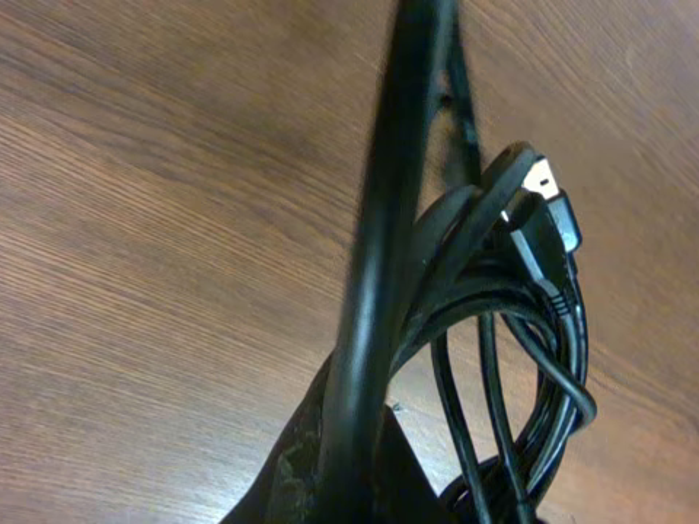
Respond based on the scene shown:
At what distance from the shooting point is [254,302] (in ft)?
0.868

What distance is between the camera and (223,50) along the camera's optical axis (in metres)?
0.241

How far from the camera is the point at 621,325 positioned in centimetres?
37.7

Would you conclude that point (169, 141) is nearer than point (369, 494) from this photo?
No

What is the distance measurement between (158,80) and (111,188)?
0.058 metres

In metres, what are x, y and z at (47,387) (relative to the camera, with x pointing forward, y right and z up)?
(0.232, -0.149, -0.062)

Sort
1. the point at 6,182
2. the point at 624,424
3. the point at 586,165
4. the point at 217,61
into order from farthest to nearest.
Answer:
the point at 624,424 > the point at 586,165 > the point at 217,61 > the point at 6,182

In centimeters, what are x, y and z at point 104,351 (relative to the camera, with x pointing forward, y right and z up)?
(24.0, -12.4, -4.5)

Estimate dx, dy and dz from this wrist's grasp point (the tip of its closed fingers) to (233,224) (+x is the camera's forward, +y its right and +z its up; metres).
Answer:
(0.159, -0.062, 0.054)

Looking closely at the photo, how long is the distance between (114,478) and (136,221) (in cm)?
13.7

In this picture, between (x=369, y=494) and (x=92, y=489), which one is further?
(x=92, y=489)

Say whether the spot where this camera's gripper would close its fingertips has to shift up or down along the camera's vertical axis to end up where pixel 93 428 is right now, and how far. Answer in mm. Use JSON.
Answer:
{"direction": "down", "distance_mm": 52}

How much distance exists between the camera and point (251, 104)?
249 mm

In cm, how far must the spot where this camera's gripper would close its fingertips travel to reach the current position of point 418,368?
22.3

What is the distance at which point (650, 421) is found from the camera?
16.04 inches

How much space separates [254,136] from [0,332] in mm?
154

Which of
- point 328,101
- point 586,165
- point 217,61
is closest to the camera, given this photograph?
point 217,61

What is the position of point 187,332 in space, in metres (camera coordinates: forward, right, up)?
(0.253, -0.087, -0.038)

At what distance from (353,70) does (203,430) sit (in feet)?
0.718

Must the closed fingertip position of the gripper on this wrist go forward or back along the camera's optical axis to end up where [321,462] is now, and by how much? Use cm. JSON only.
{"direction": "back", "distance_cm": 2.5}

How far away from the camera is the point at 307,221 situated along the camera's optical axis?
269 mm

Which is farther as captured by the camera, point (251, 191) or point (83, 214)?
point (251, 191)

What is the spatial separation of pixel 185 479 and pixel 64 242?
0.144 m

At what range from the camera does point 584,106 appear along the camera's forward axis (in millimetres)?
332

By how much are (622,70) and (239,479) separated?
38.1 centimetres

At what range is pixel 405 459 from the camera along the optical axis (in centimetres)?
7.0

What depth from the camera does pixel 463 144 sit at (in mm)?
294
